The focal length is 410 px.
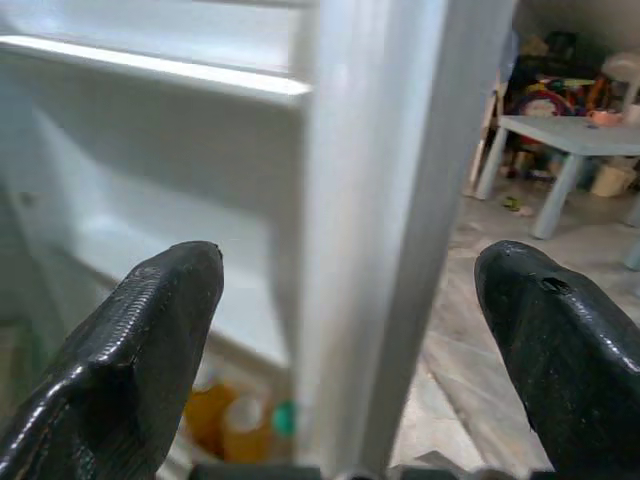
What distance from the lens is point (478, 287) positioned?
0.104 meters

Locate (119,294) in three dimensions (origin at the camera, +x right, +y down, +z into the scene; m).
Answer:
(-0.035, 0.010, 0.070)

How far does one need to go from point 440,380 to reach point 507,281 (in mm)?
1111

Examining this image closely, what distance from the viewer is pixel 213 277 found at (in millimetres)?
97

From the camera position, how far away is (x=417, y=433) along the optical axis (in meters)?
0.964

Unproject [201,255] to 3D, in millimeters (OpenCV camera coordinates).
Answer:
(-27, 4, 92)

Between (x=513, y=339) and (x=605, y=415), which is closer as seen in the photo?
(x=605, y=415)

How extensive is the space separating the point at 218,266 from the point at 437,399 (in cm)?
107.8

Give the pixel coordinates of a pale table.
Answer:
[575, 136]

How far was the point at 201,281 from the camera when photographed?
0.291ft

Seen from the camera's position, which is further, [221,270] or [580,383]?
[221,270]

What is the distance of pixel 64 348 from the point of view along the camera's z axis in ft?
0.200

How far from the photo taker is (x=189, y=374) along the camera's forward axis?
0.084 m

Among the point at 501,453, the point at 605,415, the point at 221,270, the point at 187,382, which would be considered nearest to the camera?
the point at 605,415

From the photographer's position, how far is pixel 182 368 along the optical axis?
3.04 inches

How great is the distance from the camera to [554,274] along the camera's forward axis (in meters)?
0.077

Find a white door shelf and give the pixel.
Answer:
(150,70)

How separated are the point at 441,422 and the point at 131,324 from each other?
107.6 cm
